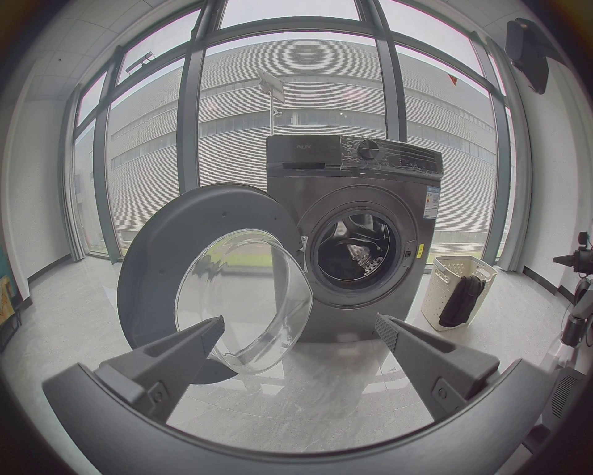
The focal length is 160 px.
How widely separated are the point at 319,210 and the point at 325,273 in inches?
10.91

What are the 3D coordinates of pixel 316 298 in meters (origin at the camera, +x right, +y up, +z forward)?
(0.078, -0.230, 0.581)

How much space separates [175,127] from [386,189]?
143.6 centimetres

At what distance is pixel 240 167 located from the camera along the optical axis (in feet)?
3.471

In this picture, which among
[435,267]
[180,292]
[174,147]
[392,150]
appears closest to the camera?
[180,292]

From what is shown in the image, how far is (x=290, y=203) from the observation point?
47.4 cm

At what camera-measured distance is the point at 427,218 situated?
1.505 feet

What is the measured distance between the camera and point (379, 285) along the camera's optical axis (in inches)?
21.82

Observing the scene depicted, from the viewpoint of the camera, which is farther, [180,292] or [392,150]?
[392,150]

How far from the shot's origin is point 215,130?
0.976 meters

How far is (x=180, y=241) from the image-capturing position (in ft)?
0.649

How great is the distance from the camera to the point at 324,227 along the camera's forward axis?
1.627 ft

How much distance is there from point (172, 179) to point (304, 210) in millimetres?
1188

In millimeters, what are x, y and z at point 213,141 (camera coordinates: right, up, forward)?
(-612, 710, 1004)

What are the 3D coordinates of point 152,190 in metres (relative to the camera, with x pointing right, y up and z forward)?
(-1.240, 0.404, 1.067)

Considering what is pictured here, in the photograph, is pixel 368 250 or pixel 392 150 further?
pixel 368 250

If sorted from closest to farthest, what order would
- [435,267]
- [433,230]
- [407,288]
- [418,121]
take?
[433,230], [407,288], [435,267], [418,121]

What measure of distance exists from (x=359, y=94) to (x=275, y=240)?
1.211 meters

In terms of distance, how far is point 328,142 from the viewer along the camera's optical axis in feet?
1.356

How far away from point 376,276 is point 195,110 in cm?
158.6

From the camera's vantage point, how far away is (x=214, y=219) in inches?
9.37

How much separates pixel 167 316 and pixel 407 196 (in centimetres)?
65.7

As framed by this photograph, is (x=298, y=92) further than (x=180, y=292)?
Yes
